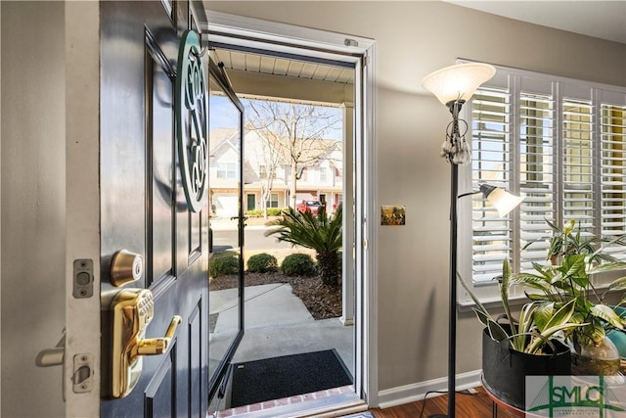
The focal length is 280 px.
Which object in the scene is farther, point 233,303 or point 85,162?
point 233,303

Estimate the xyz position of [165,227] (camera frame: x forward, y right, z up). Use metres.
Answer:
(0.69, -0.36, -0.05)

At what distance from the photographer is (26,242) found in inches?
22.5

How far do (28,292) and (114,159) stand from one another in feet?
1.27

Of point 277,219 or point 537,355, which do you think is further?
point 277,219

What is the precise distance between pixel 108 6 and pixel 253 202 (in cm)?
346

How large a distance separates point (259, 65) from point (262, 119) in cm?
114

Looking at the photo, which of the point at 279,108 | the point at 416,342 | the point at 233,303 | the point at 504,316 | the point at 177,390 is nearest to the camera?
the point at 177,390

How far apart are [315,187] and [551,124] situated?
2670mm

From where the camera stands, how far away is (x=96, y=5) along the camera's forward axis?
38cm

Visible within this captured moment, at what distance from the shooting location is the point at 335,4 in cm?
152

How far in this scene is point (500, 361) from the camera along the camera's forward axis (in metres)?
1.10

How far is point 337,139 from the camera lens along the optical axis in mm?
3836

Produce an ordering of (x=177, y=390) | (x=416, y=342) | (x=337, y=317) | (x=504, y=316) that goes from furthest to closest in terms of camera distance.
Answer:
(x=337, y=317) > (x=416, y=342) > (x=504, y=316) > (x=177, y=390)

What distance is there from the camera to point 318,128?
3889 millimetres

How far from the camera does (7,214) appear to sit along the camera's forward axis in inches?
22.0

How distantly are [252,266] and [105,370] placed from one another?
11.7 ft

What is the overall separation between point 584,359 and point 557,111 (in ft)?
5.38

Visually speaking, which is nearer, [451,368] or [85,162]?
[85,162]

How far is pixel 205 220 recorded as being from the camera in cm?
120

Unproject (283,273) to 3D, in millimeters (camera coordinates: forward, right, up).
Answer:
(3957, -422, -914)

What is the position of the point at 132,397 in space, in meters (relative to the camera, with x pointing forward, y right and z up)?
(0.50, -0.32, -0.34)

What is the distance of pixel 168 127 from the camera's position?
0.72 m
